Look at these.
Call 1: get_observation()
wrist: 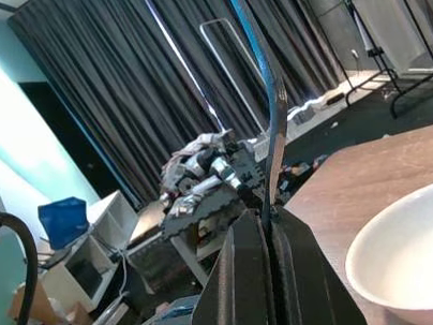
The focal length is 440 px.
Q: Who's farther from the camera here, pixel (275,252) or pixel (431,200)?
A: pixel (431,200)
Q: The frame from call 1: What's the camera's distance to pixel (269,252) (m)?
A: 0.082 metres
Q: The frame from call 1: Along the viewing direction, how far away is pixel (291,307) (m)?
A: 0.068 metres
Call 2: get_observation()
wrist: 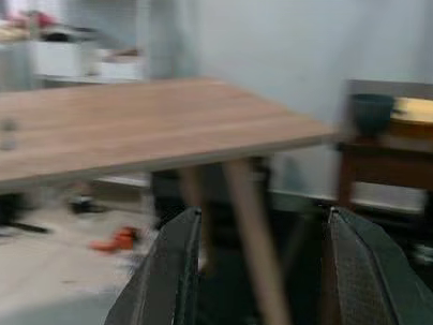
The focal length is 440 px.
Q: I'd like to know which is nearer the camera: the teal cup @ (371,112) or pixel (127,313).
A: pixel (127,313)
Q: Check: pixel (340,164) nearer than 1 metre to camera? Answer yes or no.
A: yes
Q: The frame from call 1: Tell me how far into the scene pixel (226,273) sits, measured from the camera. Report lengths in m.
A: 0.076 metres
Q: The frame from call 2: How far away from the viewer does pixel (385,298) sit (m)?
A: 0.074 metres
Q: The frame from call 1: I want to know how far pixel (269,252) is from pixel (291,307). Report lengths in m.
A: 0.015 metres
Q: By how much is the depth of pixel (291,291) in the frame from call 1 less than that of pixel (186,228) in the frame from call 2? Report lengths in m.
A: 0.022 metres
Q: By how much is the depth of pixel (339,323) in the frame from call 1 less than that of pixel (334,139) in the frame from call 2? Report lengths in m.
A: 0.682 metres
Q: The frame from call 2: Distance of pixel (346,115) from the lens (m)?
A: 0.840 metres
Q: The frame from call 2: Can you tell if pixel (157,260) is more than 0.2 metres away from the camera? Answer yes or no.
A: no
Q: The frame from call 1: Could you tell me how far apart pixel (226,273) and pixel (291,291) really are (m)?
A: 0.012 metres
